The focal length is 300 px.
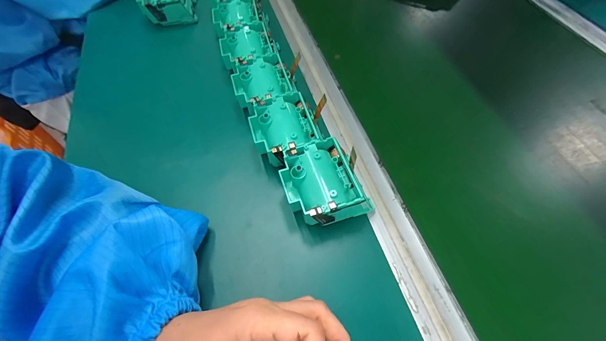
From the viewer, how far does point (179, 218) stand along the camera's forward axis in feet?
0.821

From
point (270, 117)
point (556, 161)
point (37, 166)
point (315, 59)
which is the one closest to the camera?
point (37, 166)

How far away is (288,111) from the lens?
322 mm

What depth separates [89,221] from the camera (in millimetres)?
229

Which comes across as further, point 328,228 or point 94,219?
point 328,228

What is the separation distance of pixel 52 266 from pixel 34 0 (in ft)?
2.050

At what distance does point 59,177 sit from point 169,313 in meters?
0.162

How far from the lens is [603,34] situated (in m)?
0.471

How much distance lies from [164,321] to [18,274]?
10.1 cm

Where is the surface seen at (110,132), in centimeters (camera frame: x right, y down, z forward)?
(-68.7, -13.5, 106.5)

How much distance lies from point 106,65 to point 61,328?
0.848 metres

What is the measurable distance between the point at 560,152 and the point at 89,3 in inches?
42.98

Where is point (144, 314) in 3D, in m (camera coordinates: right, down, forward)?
(-0.100, 0.091, 0.187)

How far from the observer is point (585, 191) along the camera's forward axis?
698mm

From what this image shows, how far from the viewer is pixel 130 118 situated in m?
0.995

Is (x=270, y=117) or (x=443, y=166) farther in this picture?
(x=443, y=166)

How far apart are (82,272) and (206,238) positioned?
0.346ft

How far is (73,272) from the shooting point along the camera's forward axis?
0.187 metres

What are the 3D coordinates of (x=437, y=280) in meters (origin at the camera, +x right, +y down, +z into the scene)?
(0.118, 0.097, 0.263)

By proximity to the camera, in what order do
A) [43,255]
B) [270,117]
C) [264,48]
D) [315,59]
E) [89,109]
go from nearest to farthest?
[43,255], [270,117], [264,48], [315,59], [89,109]

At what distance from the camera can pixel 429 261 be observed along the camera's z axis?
0.273m

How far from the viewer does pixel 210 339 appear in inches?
6.70

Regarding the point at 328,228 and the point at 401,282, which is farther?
the point at 328,228
